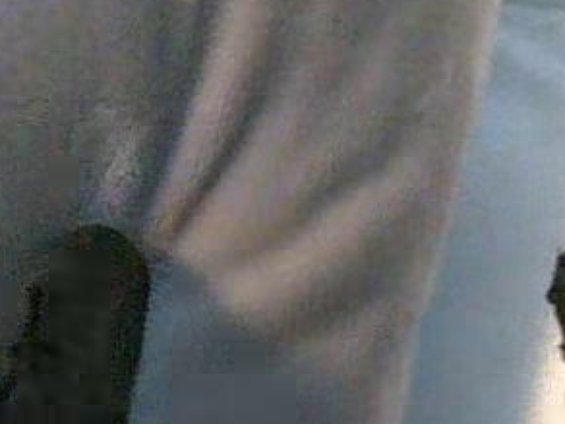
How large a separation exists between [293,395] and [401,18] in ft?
0.180

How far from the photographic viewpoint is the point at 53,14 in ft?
0.310

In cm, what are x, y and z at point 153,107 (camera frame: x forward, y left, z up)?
(10.4, 1.7, 1.4)

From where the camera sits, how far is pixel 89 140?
10.1 centimetres

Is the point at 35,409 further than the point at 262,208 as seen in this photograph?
No

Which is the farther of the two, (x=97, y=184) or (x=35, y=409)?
(x=97, y=184)

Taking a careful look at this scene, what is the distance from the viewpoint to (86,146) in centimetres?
10.1

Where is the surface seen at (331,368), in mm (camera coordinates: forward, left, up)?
(112, -7, -22)

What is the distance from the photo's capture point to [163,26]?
0.100m

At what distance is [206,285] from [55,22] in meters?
0.039

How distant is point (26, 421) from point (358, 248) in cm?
5.6

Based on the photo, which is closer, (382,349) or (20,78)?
(20,78)

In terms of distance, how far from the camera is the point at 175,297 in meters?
0.108

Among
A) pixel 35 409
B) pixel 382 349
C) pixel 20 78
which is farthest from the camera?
pixel 382 349

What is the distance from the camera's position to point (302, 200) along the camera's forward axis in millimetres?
109

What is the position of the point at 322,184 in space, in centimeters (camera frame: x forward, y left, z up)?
(10.9, -0.5, 0.4)

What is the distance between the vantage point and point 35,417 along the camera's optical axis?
0.068 metres

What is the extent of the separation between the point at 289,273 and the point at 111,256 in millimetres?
27

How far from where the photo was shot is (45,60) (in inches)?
3.75

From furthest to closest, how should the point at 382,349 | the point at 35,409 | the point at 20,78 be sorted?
the point at 382,349
the point at 20,78
the point at 35,409

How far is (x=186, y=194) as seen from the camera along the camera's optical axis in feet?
0.353
